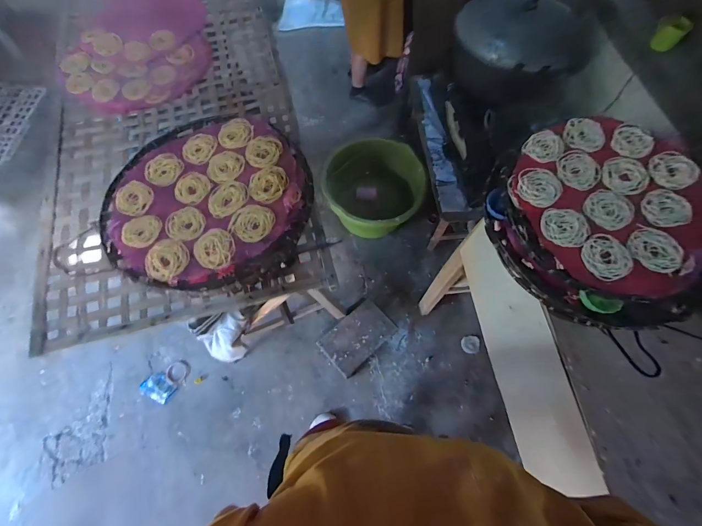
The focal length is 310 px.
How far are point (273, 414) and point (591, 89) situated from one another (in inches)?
70.16

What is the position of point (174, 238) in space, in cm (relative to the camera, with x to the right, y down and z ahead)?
(-31.7, -4.4, 56.3)

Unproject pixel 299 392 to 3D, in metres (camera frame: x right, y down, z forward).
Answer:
(-0.231, 0.574, 1.395)

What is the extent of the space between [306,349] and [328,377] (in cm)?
16.0

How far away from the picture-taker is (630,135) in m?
0.585

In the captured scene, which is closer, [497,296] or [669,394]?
[669,394]

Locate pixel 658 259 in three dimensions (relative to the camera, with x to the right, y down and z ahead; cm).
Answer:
(49.5, -0.6, 50.5)

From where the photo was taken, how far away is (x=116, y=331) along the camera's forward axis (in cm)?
59.7

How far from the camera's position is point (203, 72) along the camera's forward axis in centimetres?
86.4

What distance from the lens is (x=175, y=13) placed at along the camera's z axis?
1.007 metres

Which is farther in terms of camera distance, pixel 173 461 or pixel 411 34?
pixel 411 34

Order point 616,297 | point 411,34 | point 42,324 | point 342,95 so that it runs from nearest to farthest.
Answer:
point 616,297 < point 42,324 < point 411,34 < point 342,95

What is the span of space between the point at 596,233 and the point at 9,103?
2.557 meters

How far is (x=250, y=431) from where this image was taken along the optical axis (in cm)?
136.2

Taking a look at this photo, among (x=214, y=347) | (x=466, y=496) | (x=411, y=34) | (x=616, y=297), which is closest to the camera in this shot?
(x=466, y=496)

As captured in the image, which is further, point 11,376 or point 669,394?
point 11,376

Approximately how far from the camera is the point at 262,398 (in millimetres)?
1396

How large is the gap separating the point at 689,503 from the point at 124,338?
187.3cm

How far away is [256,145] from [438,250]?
3.844ft

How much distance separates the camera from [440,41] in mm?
1417

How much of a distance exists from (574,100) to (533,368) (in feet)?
3.579

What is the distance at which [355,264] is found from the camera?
162.5cm

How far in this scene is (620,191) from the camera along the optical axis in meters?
0.563
